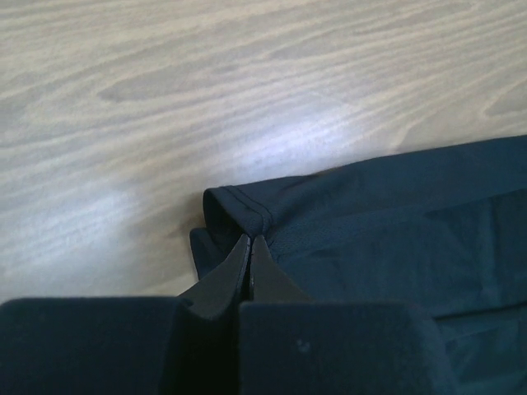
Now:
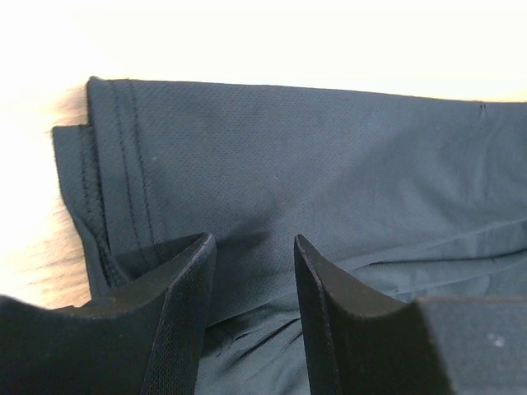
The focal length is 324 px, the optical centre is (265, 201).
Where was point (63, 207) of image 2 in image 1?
hidden
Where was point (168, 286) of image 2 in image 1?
on the gripper
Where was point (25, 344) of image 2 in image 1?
on the gripper
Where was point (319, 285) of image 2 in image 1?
on the gripper
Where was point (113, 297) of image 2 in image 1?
on the gripper
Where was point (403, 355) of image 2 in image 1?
on the gripper
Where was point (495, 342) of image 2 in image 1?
on the gripper
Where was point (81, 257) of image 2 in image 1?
hidden
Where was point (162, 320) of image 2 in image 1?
on the gripper
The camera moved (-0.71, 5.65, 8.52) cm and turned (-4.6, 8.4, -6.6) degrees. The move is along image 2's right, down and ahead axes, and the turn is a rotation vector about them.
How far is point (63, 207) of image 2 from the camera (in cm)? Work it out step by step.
Match in image 1: hidden, so can't triangulate
Depth by eye ≈ 12.4 cm
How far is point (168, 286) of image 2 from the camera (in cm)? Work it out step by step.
Match in image 1: it moves with the camera, so can't triangulate
Depth by eye ≈ 8.6 cm
